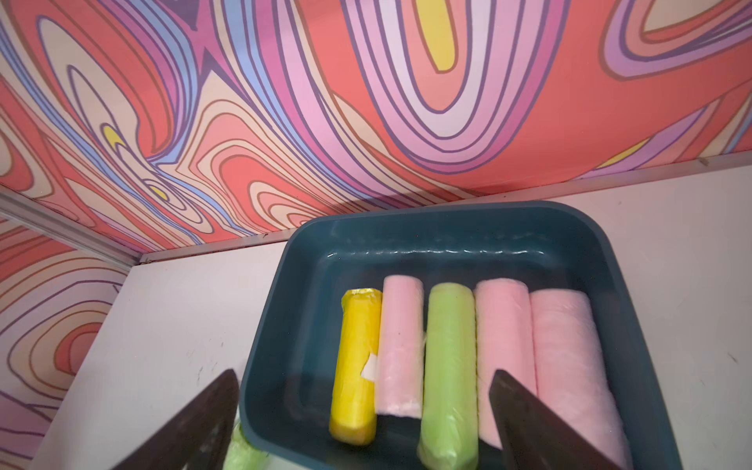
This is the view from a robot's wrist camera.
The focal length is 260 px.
Q1. Of the shorter yellow plastic roll seen at (353, 407) and the dark teal storage box seen at (541, 243), which is farther away from the fingertips on the gripper?
A1. dark teal storage box

Q2. vertically in the picture, does the dark teal storage box seen at (541, 243) go down or up to reach the light green roll seen at (447, 447)?
A2. down

Q3. From the camera's perspective, does the hand sit right or left of the light green roll seen at (447, 447)?
A3. left

